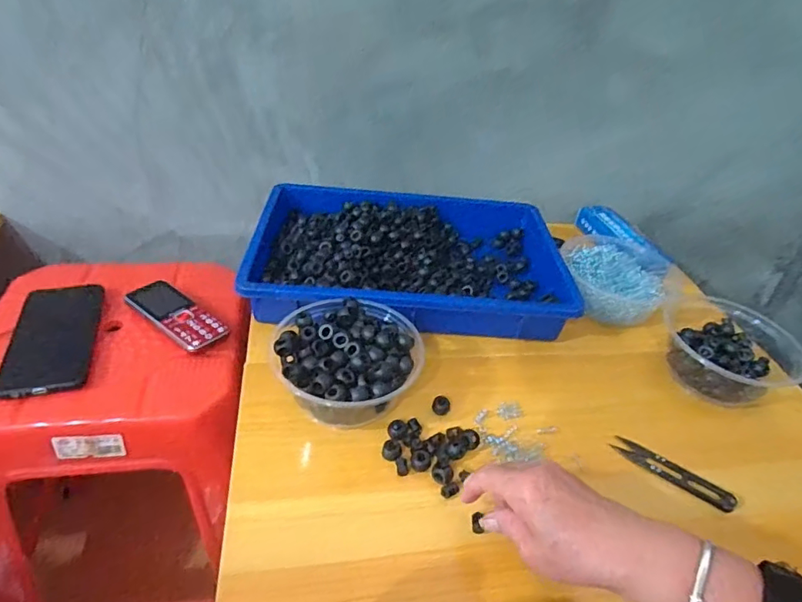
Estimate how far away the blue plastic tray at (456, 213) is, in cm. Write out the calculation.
Edges: (236, 274), (582, 296)
Actual size across the line of sight ≈ 41.7 cm
Apparent size = sqrt((582 - 236)^2 + (296 - 274)^2) = 347 px
Focal length ≈ 510 px
Distance = focal length * actual size / apparent size = 510 * 41.7 / 347 = 61.3 cm
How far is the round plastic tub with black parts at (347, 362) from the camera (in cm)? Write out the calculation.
Edges: (270, 359), (424, 359)
Actual size across the line of sight ≈ 14.0 cm
Apparent size = 424 - 270 = 154 px
Distance = focal length * actual size / apparent size = 510 * 14.0 / 154 = 46.4 cm
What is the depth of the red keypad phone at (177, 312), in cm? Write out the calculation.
Edges: (136, 288), (215, 342)
Actual size across the line of sight ≈ 10.6 cm
Apparent size = sqrt((215 - 136)^2 + (342 - 288)^2) = 96 px
Distance = focal length * actual size / apparent size = 510 * 10.6 / 96 = 56.3 cm
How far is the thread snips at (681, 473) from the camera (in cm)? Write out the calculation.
Edges: (615, 439), (738, 505)
Actual size across the line of sight ≈ 12.2 cm
Apparent size = sqrt((738 - 615)^2 + (505 - 439)^2) = 140 px
Distance = focal length * actual size / apparent size = 510 * 12.2 / 140 = 44.4 cm
